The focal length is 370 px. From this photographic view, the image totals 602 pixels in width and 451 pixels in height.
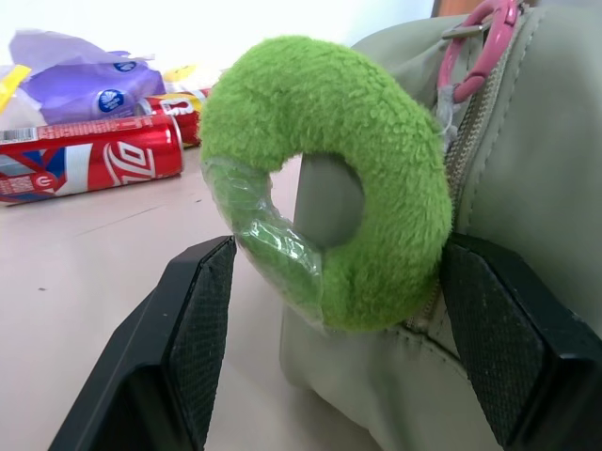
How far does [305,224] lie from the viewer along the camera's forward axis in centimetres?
10.9

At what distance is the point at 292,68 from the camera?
0.287ft

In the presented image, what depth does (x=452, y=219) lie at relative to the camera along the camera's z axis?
3.63 inches

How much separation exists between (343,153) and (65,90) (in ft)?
1.157

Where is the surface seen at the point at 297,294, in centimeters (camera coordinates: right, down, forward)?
(-0.1, 1.9, 10.1)

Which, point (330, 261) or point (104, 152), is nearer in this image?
point (330, 261)

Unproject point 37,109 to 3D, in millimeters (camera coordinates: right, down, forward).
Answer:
(-235, -102, 326)

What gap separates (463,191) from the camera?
8.8 centimetres

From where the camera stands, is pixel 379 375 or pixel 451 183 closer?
pixel 451 183

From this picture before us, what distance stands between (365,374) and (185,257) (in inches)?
2.74

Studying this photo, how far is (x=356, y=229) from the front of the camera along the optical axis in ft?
0.320

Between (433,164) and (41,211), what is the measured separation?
29.9cm

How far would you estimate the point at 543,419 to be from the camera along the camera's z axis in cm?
6.1

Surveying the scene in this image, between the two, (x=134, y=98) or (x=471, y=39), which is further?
(x=134, y=98)

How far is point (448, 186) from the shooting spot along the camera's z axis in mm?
89

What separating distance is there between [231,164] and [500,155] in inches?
2.54

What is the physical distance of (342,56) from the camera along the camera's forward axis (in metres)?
0.086

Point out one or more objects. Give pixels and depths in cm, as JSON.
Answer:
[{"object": "green plush keychain", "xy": [376, 188], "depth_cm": 8.9}, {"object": "pink clip", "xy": [480, 48], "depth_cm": 8.9}]
